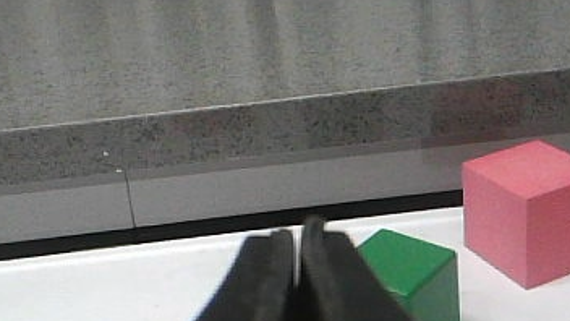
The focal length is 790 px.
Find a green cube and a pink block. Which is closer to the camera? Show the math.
Green cube: at (416, 269), depth ~ 40.6 cm
Pink block: at (536, 201), depth ~ 44.9 cm
Compare the depths: 40.6 < 44.9
Closer to the camera: green cube
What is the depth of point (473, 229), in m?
0.501
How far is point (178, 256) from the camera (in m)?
0.542
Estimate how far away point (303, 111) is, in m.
0.534
